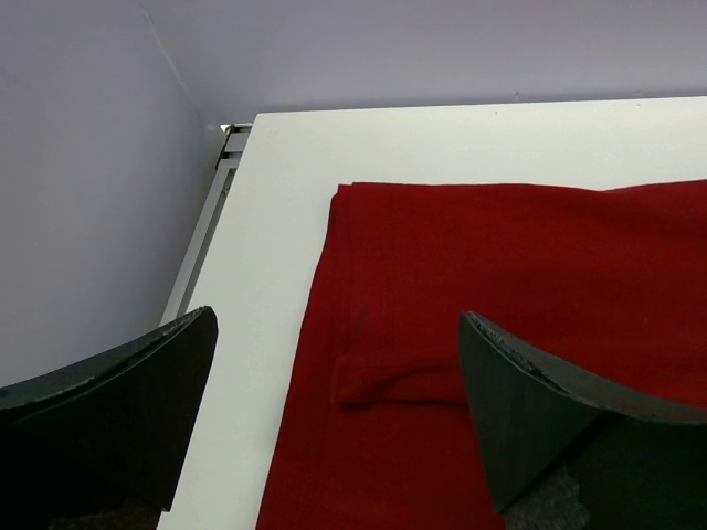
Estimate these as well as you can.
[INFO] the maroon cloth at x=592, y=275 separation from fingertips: 6.3 inches
